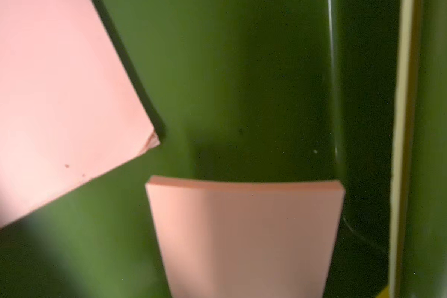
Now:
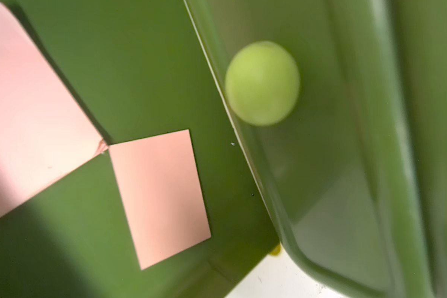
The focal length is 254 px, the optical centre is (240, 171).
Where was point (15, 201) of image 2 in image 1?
[10, 216]
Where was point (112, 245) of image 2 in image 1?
[143, 277]
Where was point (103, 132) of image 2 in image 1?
[158, 121]
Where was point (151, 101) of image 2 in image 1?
[231, 78]
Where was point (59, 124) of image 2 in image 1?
[91, 98]
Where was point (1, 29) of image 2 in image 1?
out of view
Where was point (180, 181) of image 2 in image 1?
hidden
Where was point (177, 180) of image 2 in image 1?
hidden
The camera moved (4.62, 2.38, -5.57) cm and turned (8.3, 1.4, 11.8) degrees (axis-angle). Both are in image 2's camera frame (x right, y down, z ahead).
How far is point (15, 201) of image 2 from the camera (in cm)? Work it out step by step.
In image 1: (10, 216)
Lens distortion: small
Without the rotation = (10, 216) rotated by (-8.3, -1.4, -11.8) degrees = (5, 308)
Parallax in y = 308 - 201 = 107 px
Pixels from centre = 308 - 171 = 137 px
Depth = (focal length * move down - pixels from centre * move ahead) / parallax = (254 * 2.38 - 137 * (-5.57)) / 107 = (604.52 - (-763.09)) / 107 = 1367.61 / 107 = 12.8 cm
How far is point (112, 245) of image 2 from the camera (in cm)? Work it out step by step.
In image 1: (143, 277)
Lens distortion: small, but non-square pixels can throw off triangulation
Depth by eye ~ 15.7 cm
